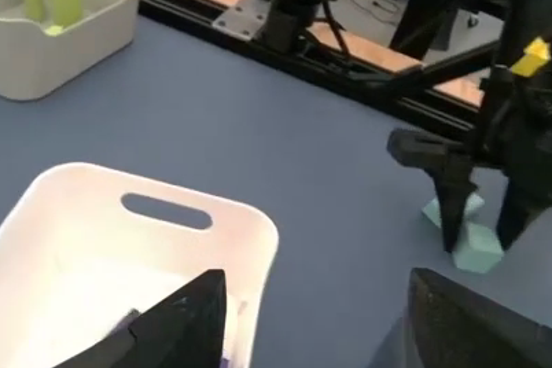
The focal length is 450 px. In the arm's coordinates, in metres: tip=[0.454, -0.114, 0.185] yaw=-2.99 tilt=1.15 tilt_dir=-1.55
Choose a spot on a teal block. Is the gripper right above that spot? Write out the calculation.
Teal block: at (473, 249)
Where the gripper would land: below the picture
Gap right in the picture ≈ 0.207 m
Gap up in the picture ≈ 0.184 m
Picture right, in the arm's axes = (cos(yaw), sin(yaw)) = (cos(-2.99), sin(-2.99)) = (-0.989, -0.151)
Picture up, in the arm's axes = (-sin(yaw), cos(yaw)) = (0.151, -0.989)
Move = gap right × picture right + gap up × picture up = 0.207 × (-0.989, -0.151) + 0.184 × (0.151, -0.989) = (-0.177, -0.213) m
New position = tip + move = (0.454, -0.114) + (-0.177, -0.213) = (0.277, -0.327) m
Distance to move = √((-0.177)² + (-0.213)²) = 0.277 m
Lined up (within 0.02 m)? 0.277 ≥ 0.02, so no
